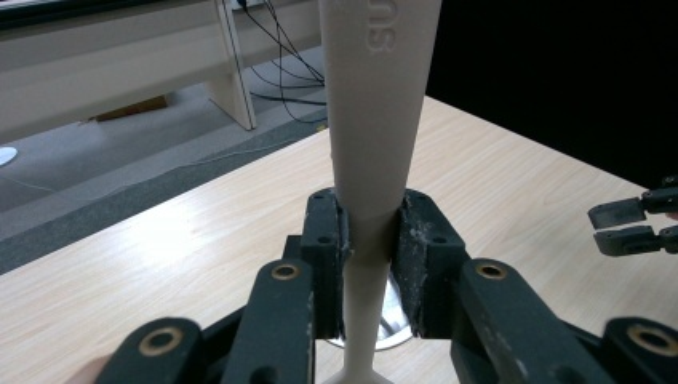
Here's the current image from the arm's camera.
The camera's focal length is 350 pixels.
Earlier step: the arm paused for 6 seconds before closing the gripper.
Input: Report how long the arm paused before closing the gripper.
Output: The arm paused for 6 seconds.
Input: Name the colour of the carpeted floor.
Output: The carpeted floor is grey.
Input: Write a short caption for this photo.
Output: A robot gripper holds a pale object with raised lettering above a wooden table.
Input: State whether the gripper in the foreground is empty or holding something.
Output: Holding something
Input: Estimate how far from the lens the spot at (x=376, y=120) is.
Output: Close to 7.2 cm.
